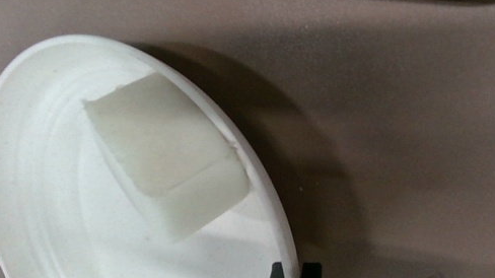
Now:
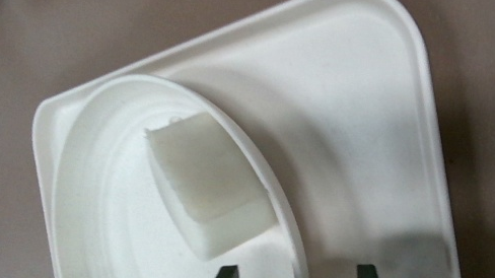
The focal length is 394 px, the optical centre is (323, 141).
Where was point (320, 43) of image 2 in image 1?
out of view
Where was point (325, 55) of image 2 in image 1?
out of view
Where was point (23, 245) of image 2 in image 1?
out of view
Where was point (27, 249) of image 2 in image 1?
out of view
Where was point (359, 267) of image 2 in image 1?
on the gripper
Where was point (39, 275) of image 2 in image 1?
out of view
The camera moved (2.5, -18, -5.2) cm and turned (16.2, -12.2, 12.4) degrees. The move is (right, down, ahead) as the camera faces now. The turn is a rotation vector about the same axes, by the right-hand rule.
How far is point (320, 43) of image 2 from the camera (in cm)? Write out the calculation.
Match in image 1: out of view, so can't triangulate
Estimated depth ≈ 17.3 cm
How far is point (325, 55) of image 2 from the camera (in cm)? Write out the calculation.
Match in image 1: out of view, so can't triangulate
Estimated depth ≈ 17.3 cm
